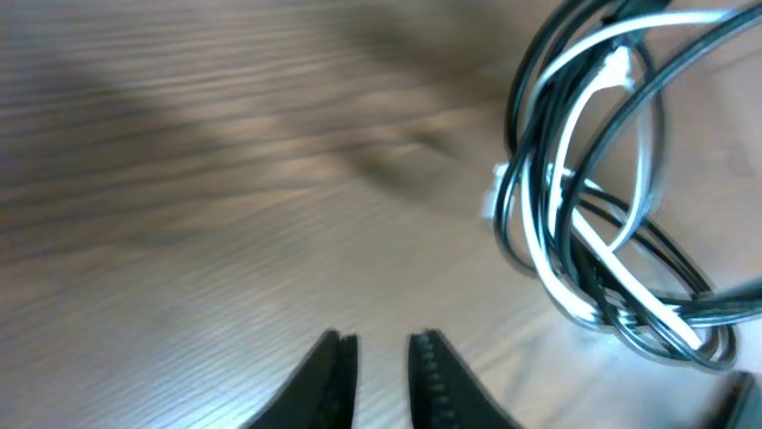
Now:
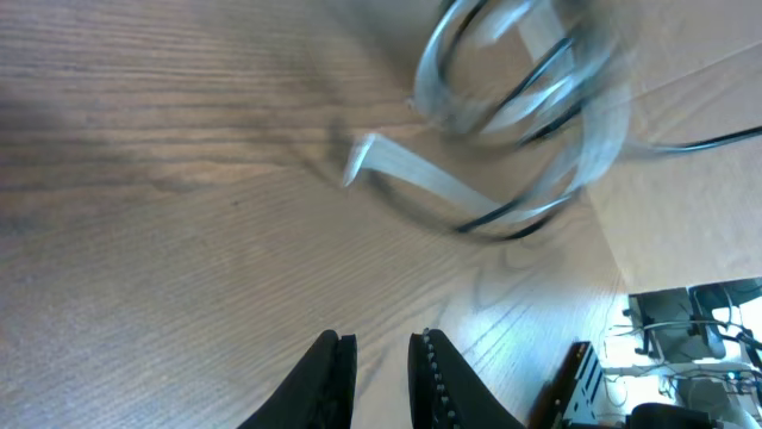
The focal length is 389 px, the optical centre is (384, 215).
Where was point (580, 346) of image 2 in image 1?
[736, 379]
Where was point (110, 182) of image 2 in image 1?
[61, 249]
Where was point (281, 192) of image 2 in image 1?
[298, 225]
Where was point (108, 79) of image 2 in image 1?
[58, 109]
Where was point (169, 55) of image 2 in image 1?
[141, 63]
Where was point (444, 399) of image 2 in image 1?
on the gripper
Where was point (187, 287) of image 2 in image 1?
[168, 374]
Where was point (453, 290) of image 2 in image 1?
[546, 324]
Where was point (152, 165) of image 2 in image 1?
[119, 216]
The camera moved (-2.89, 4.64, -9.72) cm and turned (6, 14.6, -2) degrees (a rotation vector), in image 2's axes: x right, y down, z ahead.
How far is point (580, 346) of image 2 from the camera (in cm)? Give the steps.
In image 1: (736, 379)
Lens distortion: small
Without the rotation = (736, 379) rotated by (-6, -14.6, 2) degrees = (593, 406)
Disparity in y = 406 − 346 = 60 px
Pixels from centre = 406 − 215 = 191 px
Depth = (focal length × move down − pixels from centre × move ahead) ÷ disparity = (389 × 4.64 − 191 × (-9.72)) ÷ 60 = (1804.96 − (-1856.52)) ÷ 60 = 3661.48 ÷ 60 = 61.0 cm
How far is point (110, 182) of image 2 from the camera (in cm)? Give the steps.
In image 1: (61, 249)
Lens distortion: small
Without the rotation = (61, 249) rotated by (-6, -14.6, 2) degrees = (-168, 291)
Disparity in x = -168 − 110 = -278 px
Pixels from centre = -168 − 384 = -552 px
Depth = (focal length × move right − pixels from centre × move ahead) ÷ disparity = (389 × (-2.89) − (-552) × (-9.72)) ÷ (-278) = (-1124.21 − 5365.44) ÷ (-278) = -6489.65 ÷ (-278) = 23.3 cm
